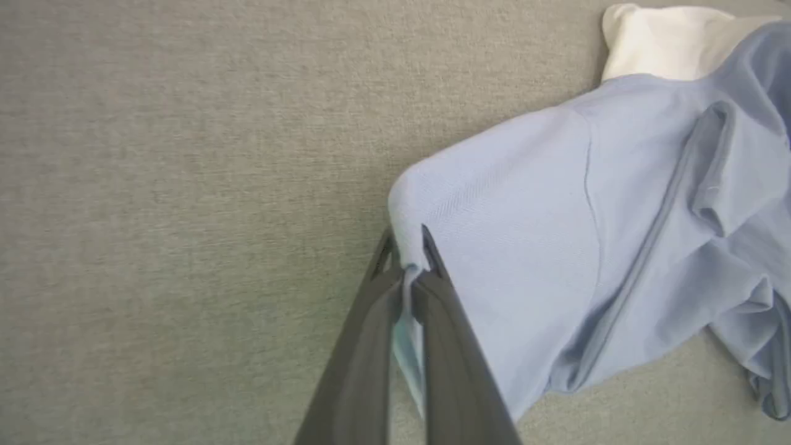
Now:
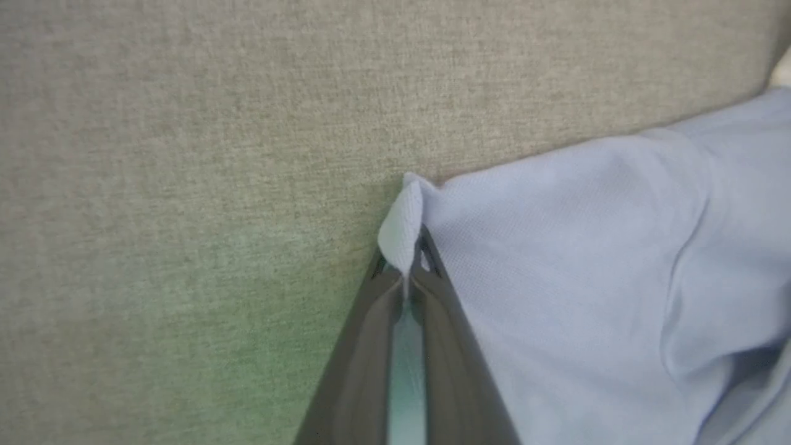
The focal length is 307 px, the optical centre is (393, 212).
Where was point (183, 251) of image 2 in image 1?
[106, 302]
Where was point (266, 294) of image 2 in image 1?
[167, 335]
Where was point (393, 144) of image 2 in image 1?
[268, 225]
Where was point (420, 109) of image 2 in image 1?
[289, 200]
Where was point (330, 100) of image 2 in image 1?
[223, 195]
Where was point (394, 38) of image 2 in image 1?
[271, 154]
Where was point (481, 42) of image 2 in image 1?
[334, 155]
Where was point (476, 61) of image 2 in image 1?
[331, 168]
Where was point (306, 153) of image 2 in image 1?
[203, 232]
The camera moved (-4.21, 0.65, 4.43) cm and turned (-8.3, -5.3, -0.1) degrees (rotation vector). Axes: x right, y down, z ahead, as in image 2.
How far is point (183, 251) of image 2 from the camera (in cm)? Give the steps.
Match in image 1: (106, 302)
Lens distortion: too large to triangulate
Estimated depth: about 8.8 cm
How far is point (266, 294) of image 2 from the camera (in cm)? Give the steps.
Match in image 1: (167, 335)
Lens distortion: small
Without the rotation = (167, 335) rotated by (8.3, 5.3, 0.1) degrees = (216, 280)
Shift in x = 216 - 266 = -50 px
Pixels from centre = 216 - 393 = -177 px
Depth = (focal length * move right - pixels from centre * move ahead) / shift = (307 * (-4.21) - (-177) * 4.43) / (-50) = (-1292.47 - (-784.11)) / (-50) = -508.36 / (-50) = 10.2 cm
